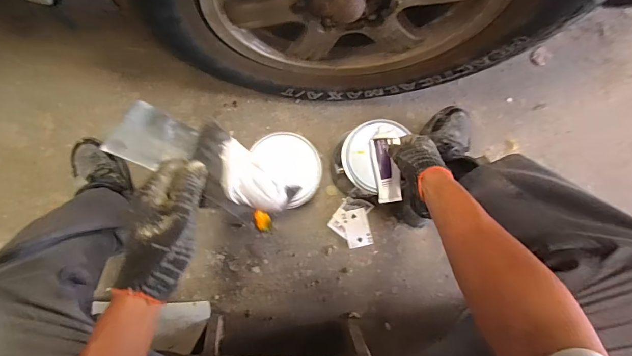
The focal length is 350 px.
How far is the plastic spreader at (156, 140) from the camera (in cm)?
37.8
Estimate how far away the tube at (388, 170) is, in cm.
64.6
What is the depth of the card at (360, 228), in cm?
79.9
